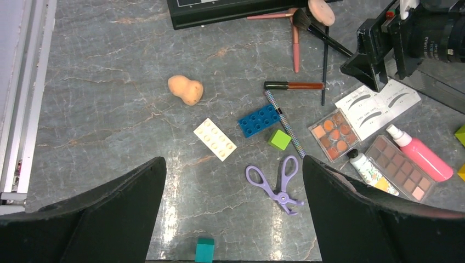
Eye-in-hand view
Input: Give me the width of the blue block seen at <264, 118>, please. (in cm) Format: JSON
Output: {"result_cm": 3.2}
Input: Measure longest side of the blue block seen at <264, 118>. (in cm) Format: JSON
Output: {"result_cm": 6.3}
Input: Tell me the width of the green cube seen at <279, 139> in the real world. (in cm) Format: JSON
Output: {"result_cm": 2.9}
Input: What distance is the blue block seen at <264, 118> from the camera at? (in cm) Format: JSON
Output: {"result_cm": 38.3}
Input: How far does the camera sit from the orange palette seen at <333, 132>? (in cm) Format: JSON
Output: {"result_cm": 39.8}
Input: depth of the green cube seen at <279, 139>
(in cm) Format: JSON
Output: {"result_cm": 36.7}
